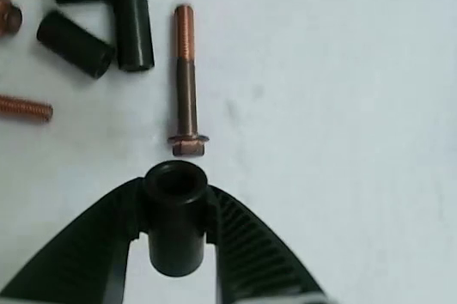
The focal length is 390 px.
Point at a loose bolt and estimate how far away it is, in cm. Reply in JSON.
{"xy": [184, 76], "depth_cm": 19.1}
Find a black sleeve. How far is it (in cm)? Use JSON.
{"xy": [176, 221], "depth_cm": 11.6}
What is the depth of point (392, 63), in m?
0.20
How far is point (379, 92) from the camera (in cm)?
20.1
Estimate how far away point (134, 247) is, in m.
0.19
